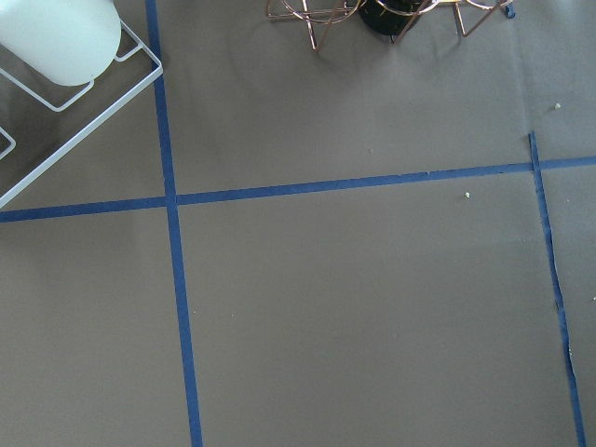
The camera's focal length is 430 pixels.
- sensor-to-surface at (16,419) distance (inches): 15
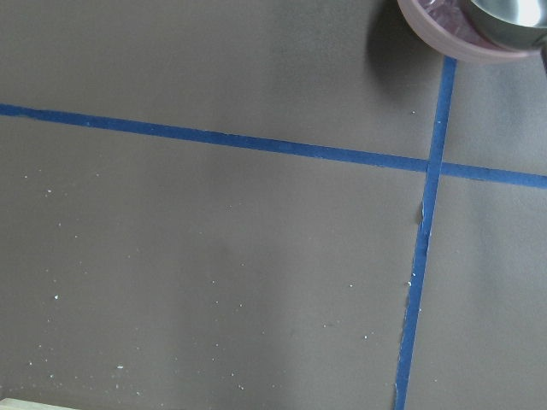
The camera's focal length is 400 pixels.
- sensor-to-surface at (416,40) distance (inches): 13
